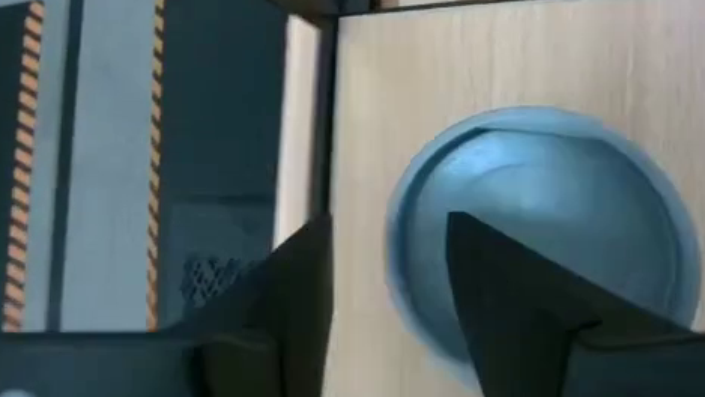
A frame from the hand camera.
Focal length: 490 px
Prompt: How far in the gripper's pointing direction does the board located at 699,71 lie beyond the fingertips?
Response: That'd be 23 millimeters.

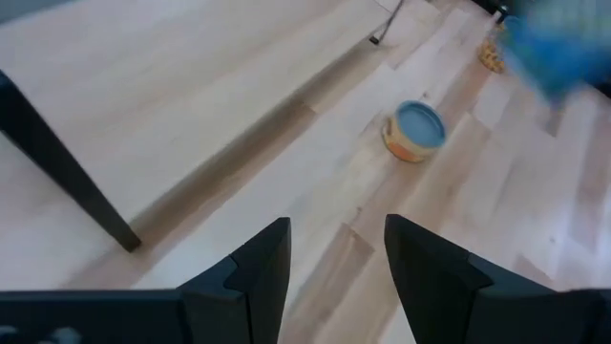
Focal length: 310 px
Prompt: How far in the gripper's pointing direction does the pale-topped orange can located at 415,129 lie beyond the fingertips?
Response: That'd be 247 millimeters.

